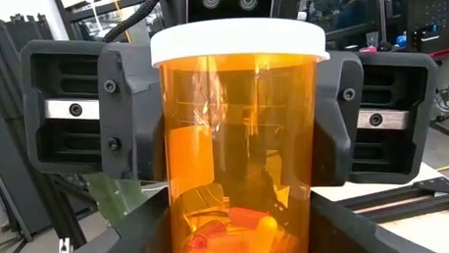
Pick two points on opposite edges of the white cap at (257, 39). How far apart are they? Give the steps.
Real span ≈ 4.5 cm
Edges: (151, 44), (325, 37)
Span in pixels = √((325 - 151)² + (44 - 37)²) = 174 px
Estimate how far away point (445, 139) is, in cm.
254.0
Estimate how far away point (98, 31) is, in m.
3.42
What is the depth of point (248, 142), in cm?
7.6
